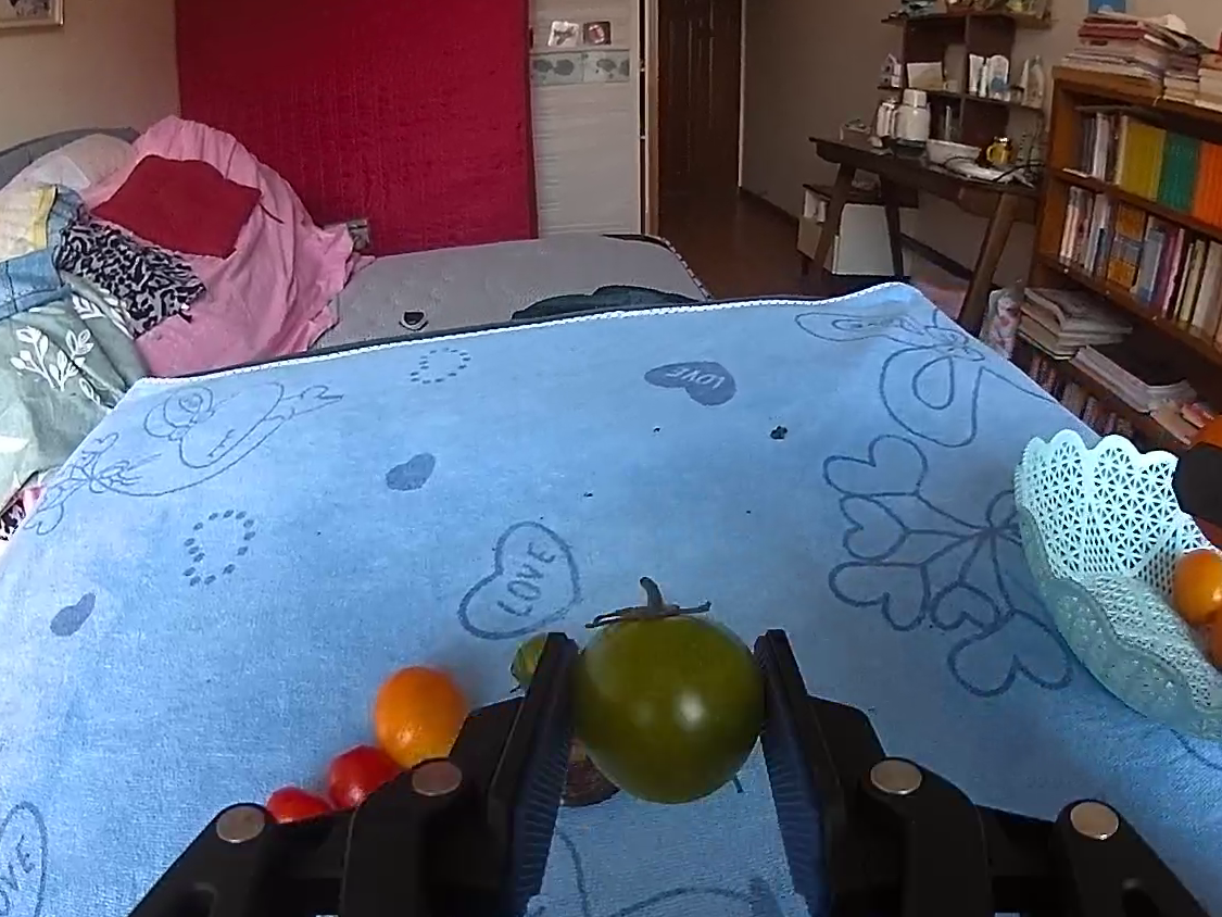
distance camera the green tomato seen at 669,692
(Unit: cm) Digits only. 10.0
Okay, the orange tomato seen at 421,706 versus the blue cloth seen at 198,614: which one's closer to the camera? orange tomato
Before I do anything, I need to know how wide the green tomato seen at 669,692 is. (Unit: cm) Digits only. 3.2
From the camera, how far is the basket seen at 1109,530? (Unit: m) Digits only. 0.315
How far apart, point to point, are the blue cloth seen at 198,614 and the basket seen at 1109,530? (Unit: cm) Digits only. 49.1
